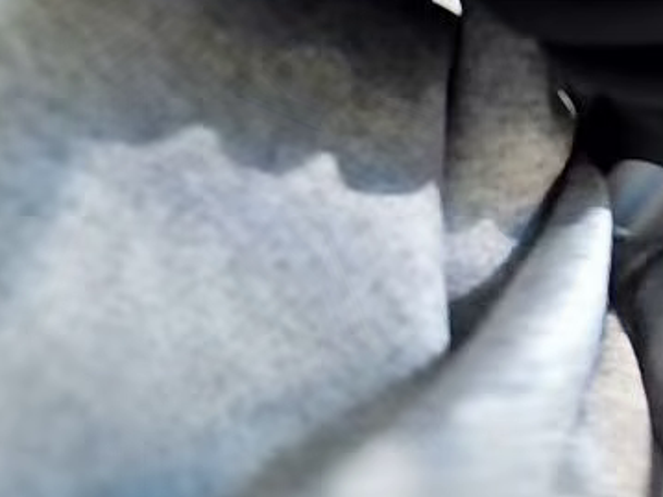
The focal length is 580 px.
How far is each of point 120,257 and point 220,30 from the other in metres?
0.033

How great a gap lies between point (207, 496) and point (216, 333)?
20mm

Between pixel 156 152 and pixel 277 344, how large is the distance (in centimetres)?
3.1

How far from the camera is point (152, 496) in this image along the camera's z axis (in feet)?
0.241

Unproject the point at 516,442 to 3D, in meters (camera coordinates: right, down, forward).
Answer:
(0.025, 0.026, 0.079)

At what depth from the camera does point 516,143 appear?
0.257 ft

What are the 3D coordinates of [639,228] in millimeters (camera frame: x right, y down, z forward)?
(46, -3, 86)

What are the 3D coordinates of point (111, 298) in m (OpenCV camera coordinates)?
(-0.028, 0.006, 0.075)

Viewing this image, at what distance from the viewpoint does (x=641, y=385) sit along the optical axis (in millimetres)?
89

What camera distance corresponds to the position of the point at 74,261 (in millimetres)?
75

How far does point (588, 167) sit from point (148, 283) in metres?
0.064

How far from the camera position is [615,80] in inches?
2.43

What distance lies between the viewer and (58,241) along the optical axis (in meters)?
0.075

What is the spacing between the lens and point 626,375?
0.088 metres

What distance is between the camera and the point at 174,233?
77 mm

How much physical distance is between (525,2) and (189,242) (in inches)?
1.96

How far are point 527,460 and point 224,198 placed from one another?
54 mm

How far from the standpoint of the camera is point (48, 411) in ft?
0.237
